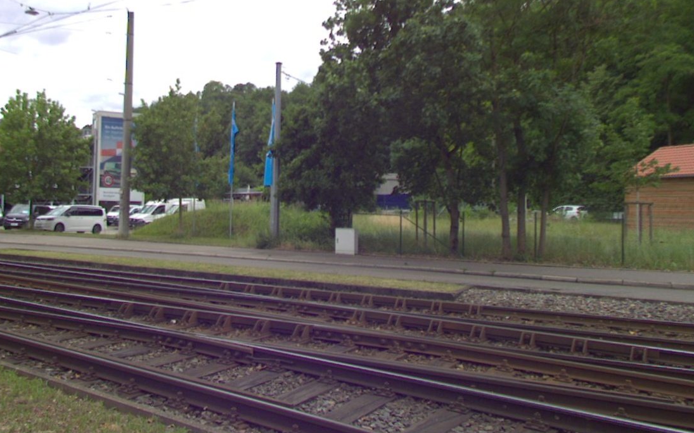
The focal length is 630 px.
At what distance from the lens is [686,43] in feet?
175

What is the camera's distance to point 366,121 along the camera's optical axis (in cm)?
1982

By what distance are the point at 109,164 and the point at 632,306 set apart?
58742 mm

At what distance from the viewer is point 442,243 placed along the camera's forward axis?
2619cm

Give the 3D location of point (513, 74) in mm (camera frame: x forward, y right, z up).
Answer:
(19238, 4792, 4059)

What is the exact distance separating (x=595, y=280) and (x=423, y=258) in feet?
21.0

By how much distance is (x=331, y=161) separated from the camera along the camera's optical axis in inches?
972

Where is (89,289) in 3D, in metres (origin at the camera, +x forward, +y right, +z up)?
(12.17, -5.16, -1.44)

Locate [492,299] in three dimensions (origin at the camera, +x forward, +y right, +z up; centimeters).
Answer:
(1174, 250, -140)

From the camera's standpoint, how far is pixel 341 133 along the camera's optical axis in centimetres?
2278

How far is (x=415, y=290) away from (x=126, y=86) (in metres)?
23.3

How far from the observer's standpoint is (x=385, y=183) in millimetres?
26844

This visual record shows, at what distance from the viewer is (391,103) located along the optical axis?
68.0 ft

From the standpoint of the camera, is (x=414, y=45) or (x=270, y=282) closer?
(x=270, y=282)

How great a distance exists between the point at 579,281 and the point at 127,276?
11.9 m

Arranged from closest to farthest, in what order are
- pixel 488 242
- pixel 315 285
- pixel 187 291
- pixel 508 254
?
pixel 187 291 < pixel 315 285 < pixel 508 254 < pixel 488 242

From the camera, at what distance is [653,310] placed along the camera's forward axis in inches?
425

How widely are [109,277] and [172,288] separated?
3.07 m

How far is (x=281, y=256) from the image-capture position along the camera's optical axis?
956 inches

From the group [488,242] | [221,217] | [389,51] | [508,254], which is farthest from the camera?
[221,217]

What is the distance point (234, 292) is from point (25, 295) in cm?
393

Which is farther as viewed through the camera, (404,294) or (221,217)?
(221,217)

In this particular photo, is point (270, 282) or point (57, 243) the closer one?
point (270, 282)
